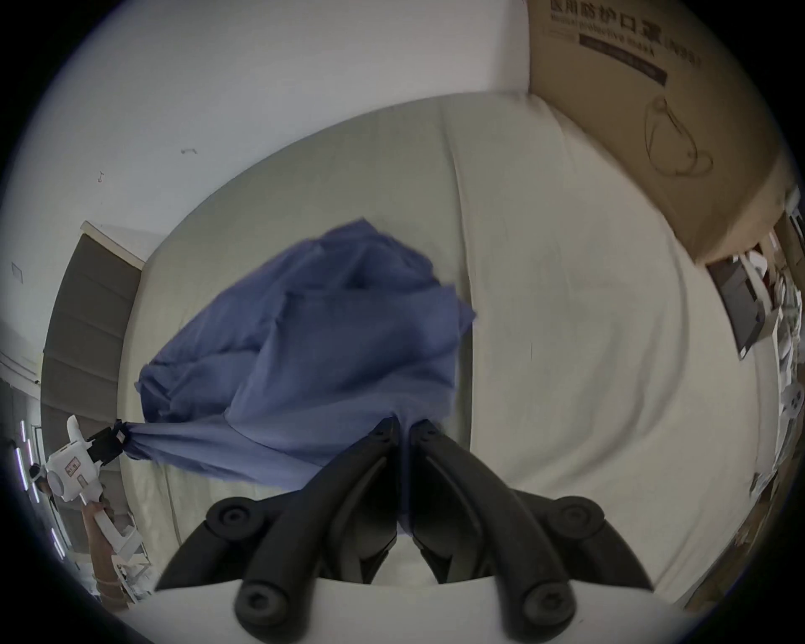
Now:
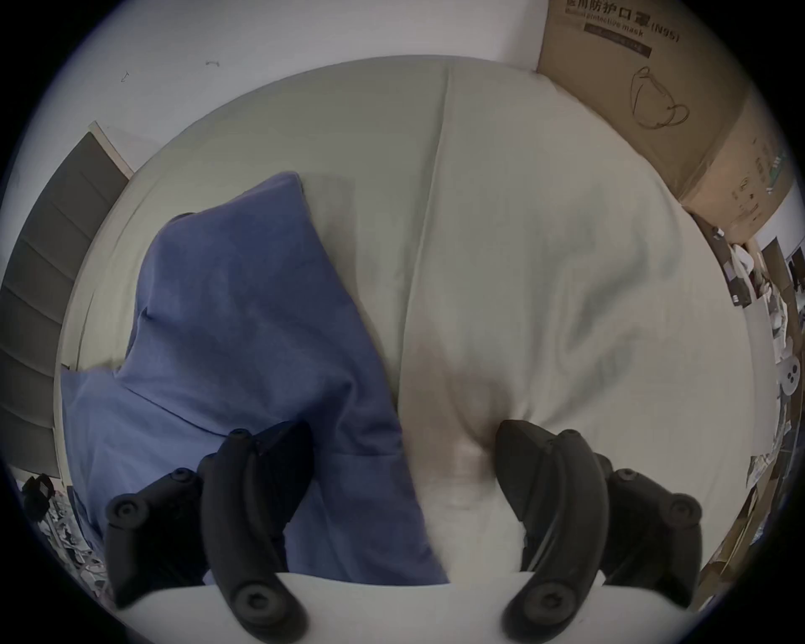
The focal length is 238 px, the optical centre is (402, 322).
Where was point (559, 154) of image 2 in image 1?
[577, 295]
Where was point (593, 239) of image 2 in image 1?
[590, 417]
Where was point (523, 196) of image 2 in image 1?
[536, 396]
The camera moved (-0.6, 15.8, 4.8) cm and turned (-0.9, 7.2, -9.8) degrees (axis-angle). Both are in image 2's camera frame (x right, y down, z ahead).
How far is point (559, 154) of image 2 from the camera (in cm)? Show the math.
Match in image 1: (577, 295)
Lens distortion: too large to triangulate
Depth by eye ≈ 15.6 cm
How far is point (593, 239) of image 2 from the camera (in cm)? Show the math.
Match in image 1: (590, 417)
Lens distortion: too large to triangulate
Depth by eye ≈ 12.1 cm
